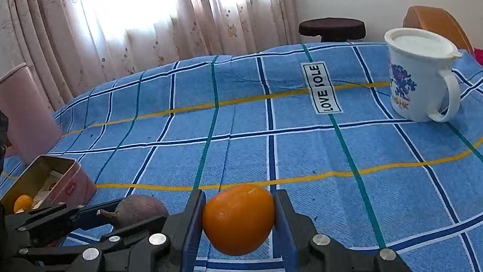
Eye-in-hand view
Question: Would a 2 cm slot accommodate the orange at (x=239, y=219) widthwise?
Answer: Nope

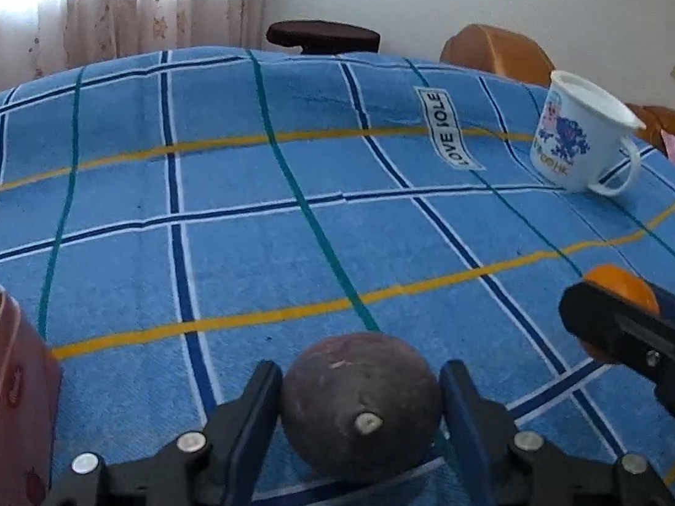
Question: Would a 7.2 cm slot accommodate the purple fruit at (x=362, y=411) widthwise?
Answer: Yep

